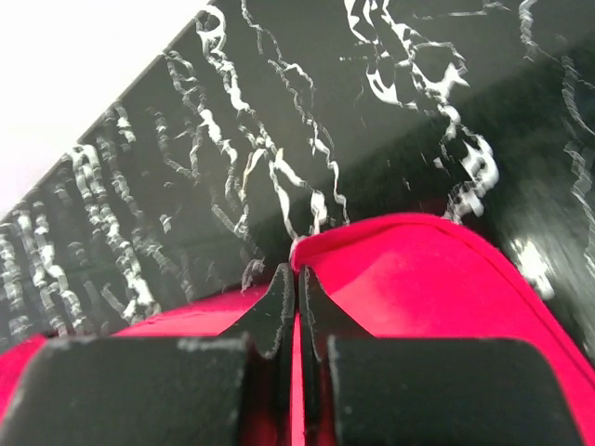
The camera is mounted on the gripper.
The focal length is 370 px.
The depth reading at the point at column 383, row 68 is two hundred twenty-seven millimetres.
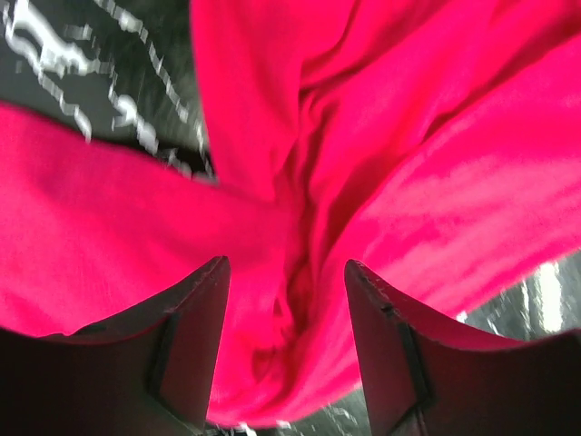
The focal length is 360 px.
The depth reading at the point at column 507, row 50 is one hundred fifty-four millimetres.
